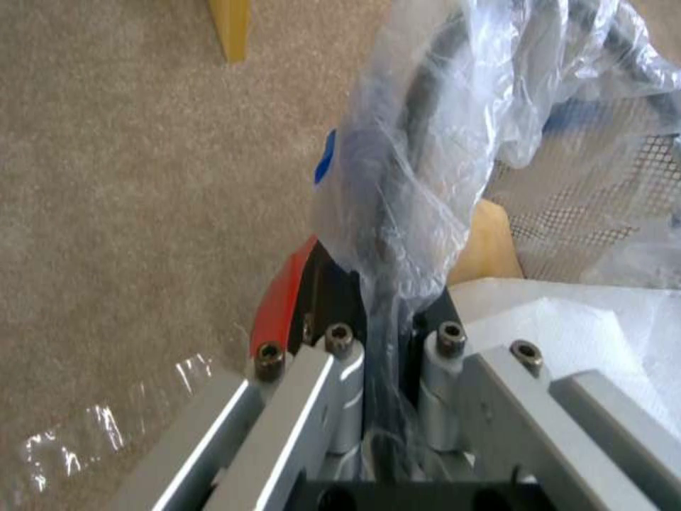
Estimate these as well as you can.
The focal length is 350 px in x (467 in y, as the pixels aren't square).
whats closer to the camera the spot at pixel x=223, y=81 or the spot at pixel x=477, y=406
the spot at pixel x=477, y=406
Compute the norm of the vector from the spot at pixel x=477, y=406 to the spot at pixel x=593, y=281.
17.1 cm
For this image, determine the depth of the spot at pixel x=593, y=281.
20.4 cm
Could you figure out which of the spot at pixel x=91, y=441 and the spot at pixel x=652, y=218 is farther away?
the spot at pixel x=91, y=441
